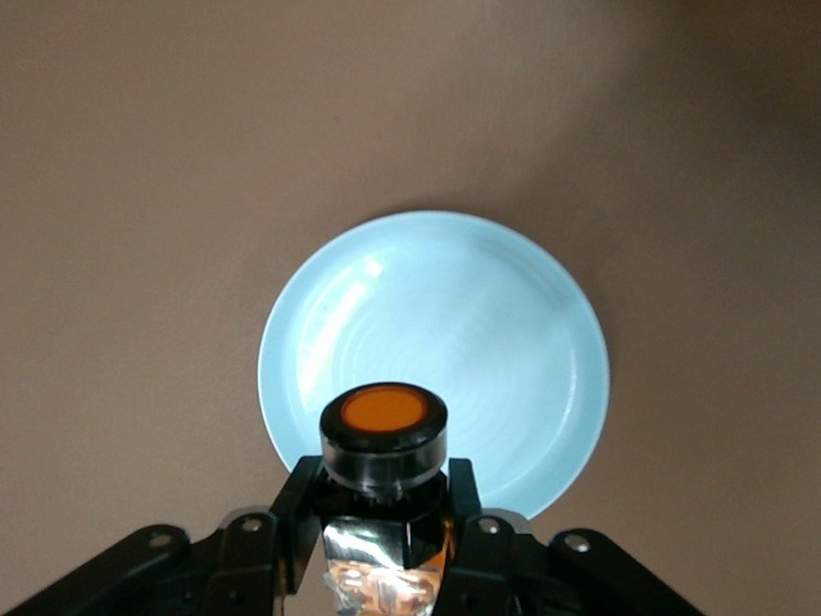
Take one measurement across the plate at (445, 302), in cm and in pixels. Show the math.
Actual size ≈ 18.3 cm
Edge pixels: (268, 319), (608, 388)
Size in the image = √((608 − 268)² + (388 − 319)²) = 347 px
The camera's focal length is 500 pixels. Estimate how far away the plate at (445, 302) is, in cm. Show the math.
Distance = focal length × actual size ÷ size in the image = 500 × 18.3 ÷ 347 = 26.4 cm
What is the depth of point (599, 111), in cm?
25.0
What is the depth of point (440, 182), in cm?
26.2
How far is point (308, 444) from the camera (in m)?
0.286
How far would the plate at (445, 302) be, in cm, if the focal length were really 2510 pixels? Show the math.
Distance = focal length × actual size ÷ size in the image = 2510 × 18.3 ÷ 347 = 132.4 cm
